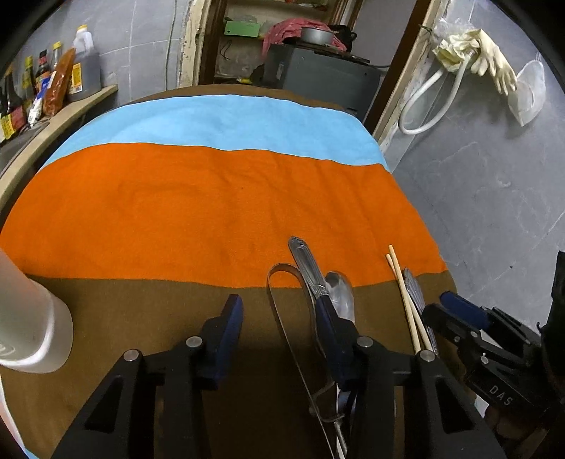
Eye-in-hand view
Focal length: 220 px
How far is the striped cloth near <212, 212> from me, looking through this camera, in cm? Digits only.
15.8
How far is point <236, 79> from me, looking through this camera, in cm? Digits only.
137.0
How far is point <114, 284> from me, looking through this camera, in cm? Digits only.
10.9
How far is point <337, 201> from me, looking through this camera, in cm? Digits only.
20.1
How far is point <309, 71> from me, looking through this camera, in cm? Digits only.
74.0
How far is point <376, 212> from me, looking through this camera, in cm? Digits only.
20.8
